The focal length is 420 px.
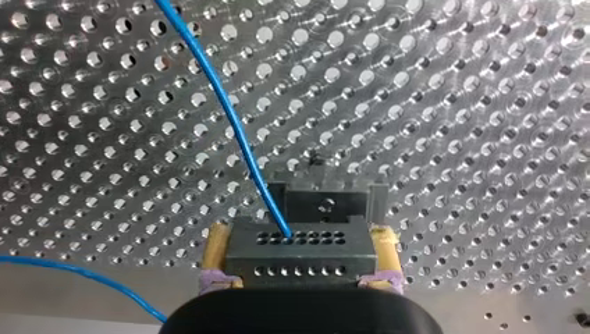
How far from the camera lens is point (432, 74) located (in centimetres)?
24.0

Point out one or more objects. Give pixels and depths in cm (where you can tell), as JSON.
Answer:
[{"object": "grey connector", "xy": [278, 265]}, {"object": "dark holder", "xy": [327, 198], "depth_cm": 13.7}]

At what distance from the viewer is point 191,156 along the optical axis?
0.892ft

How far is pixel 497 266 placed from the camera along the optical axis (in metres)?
0.303

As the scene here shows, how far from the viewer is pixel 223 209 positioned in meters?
0.290

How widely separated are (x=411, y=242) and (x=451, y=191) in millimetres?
47

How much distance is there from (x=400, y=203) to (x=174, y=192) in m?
0.153

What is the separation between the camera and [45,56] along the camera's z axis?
0.811ft

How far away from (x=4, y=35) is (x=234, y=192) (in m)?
0.162

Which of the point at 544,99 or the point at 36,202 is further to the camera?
the point at 36,202

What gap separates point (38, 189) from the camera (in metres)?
0.291

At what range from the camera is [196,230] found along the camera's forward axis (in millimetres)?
300

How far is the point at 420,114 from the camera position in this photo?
0.824 ft

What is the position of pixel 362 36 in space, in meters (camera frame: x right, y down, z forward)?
(0.036, -0.078, 0.232)

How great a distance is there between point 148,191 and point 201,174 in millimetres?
40

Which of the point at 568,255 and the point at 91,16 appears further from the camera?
the point at 568,255

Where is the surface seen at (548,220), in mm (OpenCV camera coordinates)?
(168, 28, 281)

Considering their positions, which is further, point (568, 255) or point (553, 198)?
point (568, 255)
